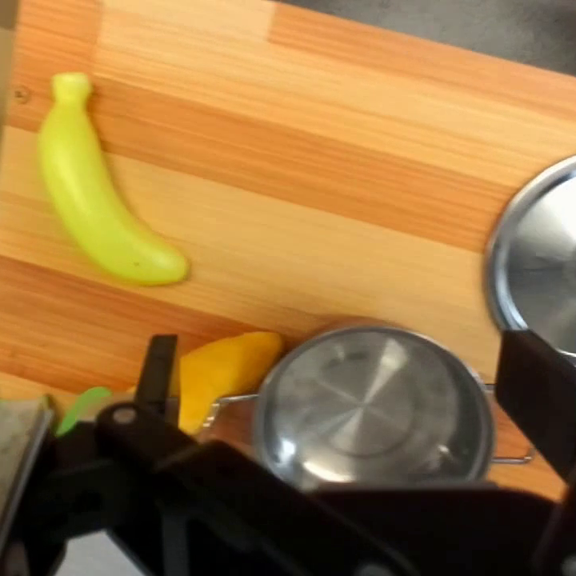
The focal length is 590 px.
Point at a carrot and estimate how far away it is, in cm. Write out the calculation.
Location: (227, 363)
Endpoints: (204, 345), (240, 394)
Span in pixels = sqrt((240 - 204)^2 + (394 - 345)^2) = 61 px
Physical span: about 2.7 cm
Depth = focal length * physical span / span in pixels = 590 * 2.7 / 61 = 26.1 cm
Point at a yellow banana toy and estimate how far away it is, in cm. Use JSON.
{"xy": [86, 180], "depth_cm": 24.1}
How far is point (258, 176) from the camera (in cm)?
25.7
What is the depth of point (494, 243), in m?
0.25
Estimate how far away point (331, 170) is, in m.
0.25
